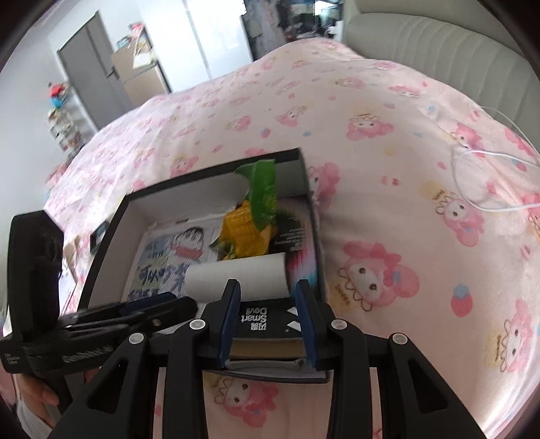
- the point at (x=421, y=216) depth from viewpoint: 19 cm
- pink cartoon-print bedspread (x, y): (x=387, y=168)
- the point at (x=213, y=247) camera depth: 26 cm
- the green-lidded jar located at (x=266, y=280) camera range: no green-lidded jar visible
